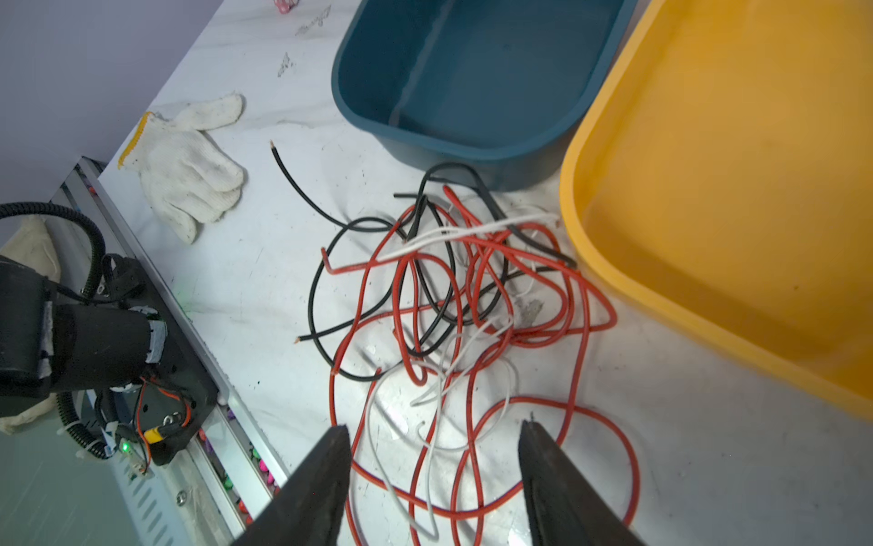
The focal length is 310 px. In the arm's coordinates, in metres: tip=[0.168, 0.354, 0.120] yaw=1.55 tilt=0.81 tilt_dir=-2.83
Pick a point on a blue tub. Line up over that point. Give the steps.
Blue tub: at (471, 82)
Spot straight below the gripper: (484, 399)
Offset right in the picture ≈ 0.005 m, ignoring height (the point only appears left of the landing spot because of the viewpoint)
Offset up in the picture ≈ 0.216 m
Picture right, in the arm's axes = (cos(yaw), sin(yaw)) = (cos(1.55), sin(1.55)) = (0.021, 1.000)
Picture up, in the arm's axes = (-sin(yaw), cos(yaw)) = (-1.000, 0.021)
Move = offset right × picture right + offset up × picture up = 0.005 × (0.021, 1.000) + 0.216 × (-1.000, 0.021) = (-0.216, 0.010) m
Target = tip + move = (0.168, 0.354) + (-0.216, 0.010) = (-0.048, 0.364) m
Length of the move = √((-0.216)² + 0.010²) = 0.216 m
Already lined up (within 0.02 m)? 0.216 ≥ 0.02, so no
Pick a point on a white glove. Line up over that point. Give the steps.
White glove: at (189, 177)
Spot straight below the gripper: (484, 399)
Offset right in the picture ≈ -0.278 m
Offset up in the picture ≈ 0.187 m
Picture right, in the arm's axes = (cos(yaw), sin(yaw)) = (cos(1.55), sin(1.55)) = (0.021, 1.000)
Picture up, in the arm's axes = (-sin(yaw), cos(yaw)) = (-1.000, 0.021)
Move = offset right × picture right + offset up × picture up = -0.278 × (0.021, 1.000) + 0.187 × (-1.000, 0.021) = (-0.193, -0.274) m
Target = tip + move = (0.168, 0.354) + (-0.193, -0.274) = (-0.025, 0.080) m
Length of the move = √((-0.193)² + (-0.274)²) = 0.335 m
Already lined up (within 0.02 m)? 0.335 ≥ 0.02, so no
